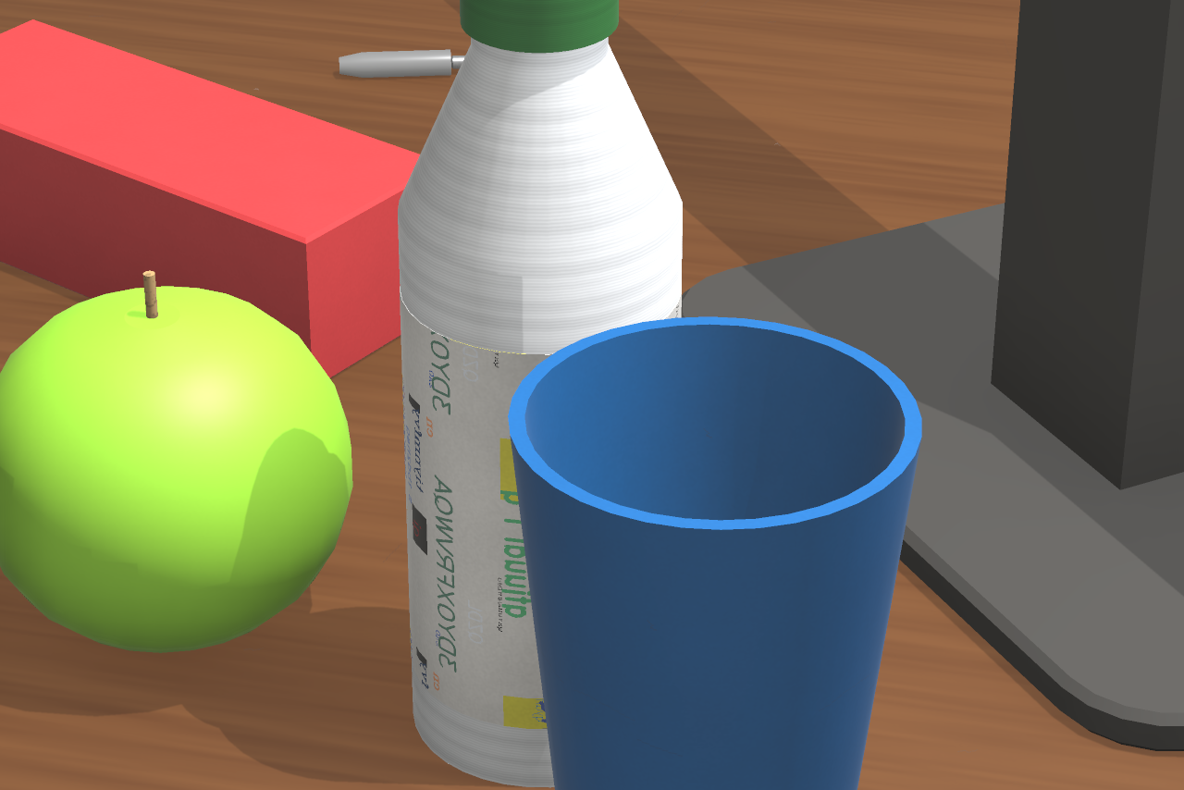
What's the distance from my viewpoint to the plug near column 400, row 64 in inches?
Around 37.6 inches.
What's the distance from my viewpoint to the bottle near column 486, row 300 in inches?
23.7 inches or so.
Next, the distance between the plug near column 400, row 64 and the bottle near column 486, row 300. Measure in inches.
Approximately 14.3 inches.
What's the depth of the spot at pixel column 542, row 135 in this frame in inches?
The spot at pixel column 542, row 135 sits about 23.4 inches away.
camera to the spot at pixel column 397, row 442 distance pls
Measure in inches.
It's 30.6 inches away.
